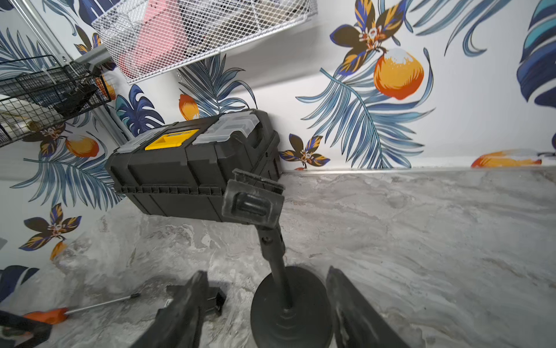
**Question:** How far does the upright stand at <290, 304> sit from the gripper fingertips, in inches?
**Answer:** 8.3 inches

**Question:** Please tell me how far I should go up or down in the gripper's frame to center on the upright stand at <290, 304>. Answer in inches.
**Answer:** 7.2 inches down

